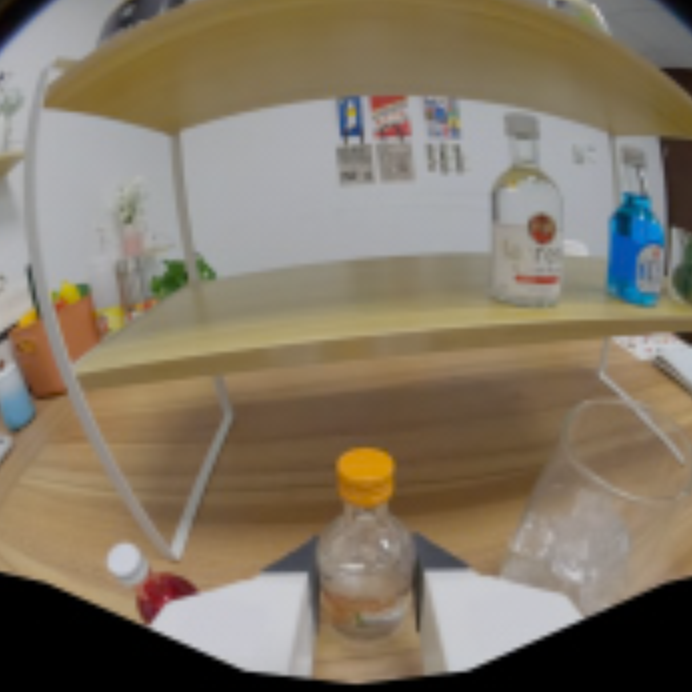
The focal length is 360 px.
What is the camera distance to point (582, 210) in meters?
1.764

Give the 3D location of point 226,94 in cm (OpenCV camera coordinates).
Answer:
(-9.0, -19.0, 19.6)

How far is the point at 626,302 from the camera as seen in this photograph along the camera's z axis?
0.156 meters

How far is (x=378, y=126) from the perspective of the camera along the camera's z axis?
1.625 metres

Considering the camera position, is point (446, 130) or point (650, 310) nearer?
point (650, 310)

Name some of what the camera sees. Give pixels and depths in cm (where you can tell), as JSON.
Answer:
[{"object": "wooden table", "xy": [290, 450], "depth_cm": 32.1}, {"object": "white cap", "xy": [138, 578], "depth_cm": 10.1}, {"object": "small clear bottle", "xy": [366, 558]}, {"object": "white-framed two-level shelf", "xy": [210, 450], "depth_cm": 32.0}, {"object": "blue bottle", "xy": [634, 250], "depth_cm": 14.1}, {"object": "clear spirit bottle", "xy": [530, 230]}]

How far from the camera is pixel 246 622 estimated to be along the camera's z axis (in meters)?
0.061

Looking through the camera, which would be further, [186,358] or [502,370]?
[502,370]

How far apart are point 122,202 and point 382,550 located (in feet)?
4.798

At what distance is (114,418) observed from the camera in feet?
1.319

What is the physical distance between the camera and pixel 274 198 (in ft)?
5.791

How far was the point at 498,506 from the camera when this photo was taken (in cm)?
22.7

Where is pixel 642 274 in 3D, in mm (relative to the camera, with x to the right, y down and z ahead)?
(167, -45, 141)

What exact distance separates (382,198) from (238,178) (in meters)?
0.800

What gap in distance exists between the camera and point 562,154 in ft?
5.345

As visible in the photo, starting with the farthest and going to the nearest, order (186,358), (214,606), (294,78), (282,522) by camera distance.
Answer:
(282,522) > (294,78) > (186,358) > (214,606)

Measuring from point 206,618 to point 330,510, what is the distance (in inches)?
7.86

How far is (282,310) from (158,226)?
170.2cm
